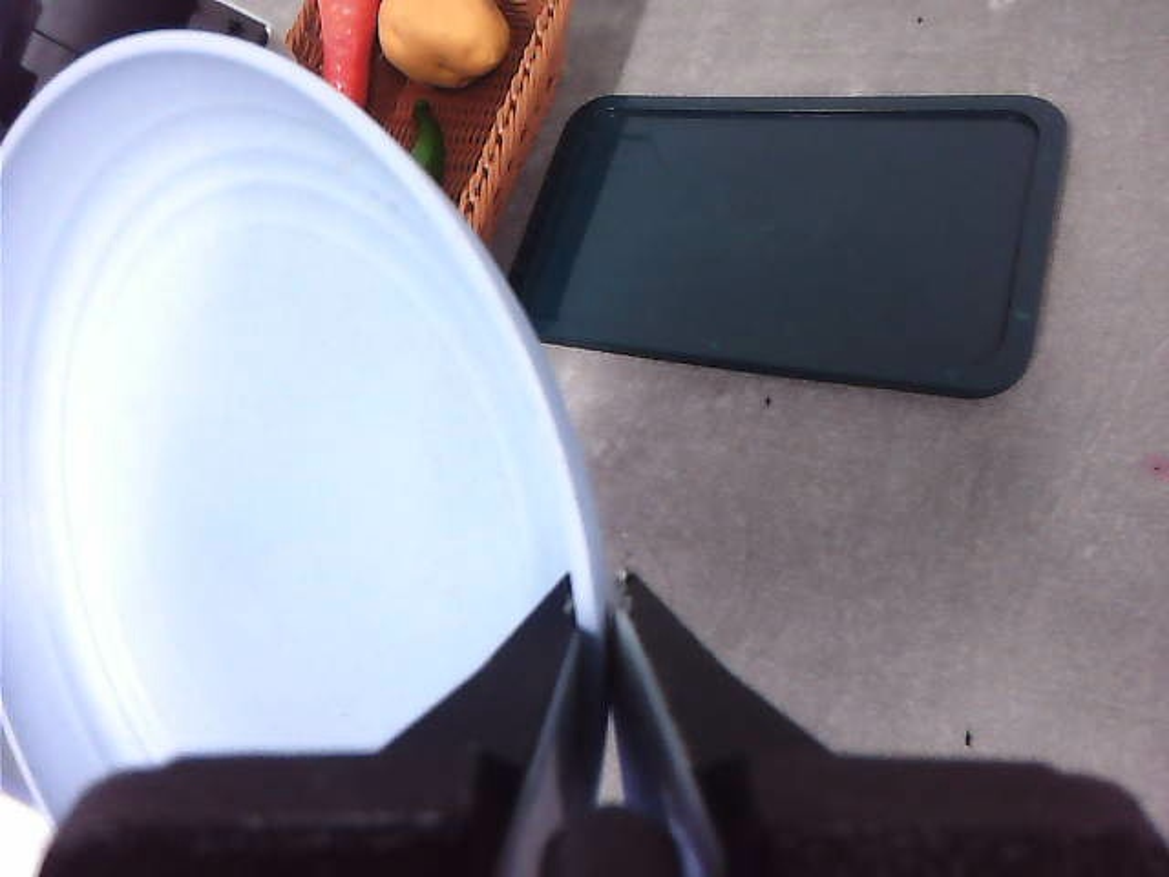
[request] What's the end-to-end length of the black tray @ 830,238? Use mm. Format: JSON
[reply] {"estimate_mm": 266}
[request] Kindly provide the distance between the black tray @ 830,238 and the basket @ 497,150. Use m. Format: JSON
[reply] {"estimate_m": 0.177}
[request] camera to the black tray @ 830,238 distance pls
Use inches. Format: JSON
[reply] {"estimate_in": 16.4}
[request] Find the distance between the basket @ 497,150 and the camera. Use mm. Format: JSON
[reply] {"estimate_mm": 431}
